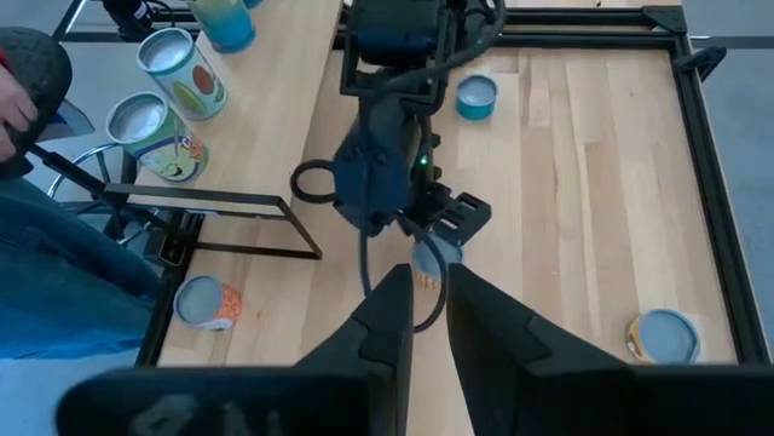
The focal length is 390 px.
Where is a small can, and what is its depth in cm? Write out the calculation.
Location: (208, 302)
Edges: (179, 289), (236, 318)
Size in the image = √((236 − 179)² + (318 − 289)²) = 64 px
Actual size ≈ 8.1 cm
Depth = focal length × actual size / size in the image = 390 × 8.1 / 64 = 49.4 cm
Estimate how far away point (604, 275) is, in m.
0.508
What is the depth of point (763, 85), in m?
1.563
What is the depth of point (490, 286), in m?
0.088
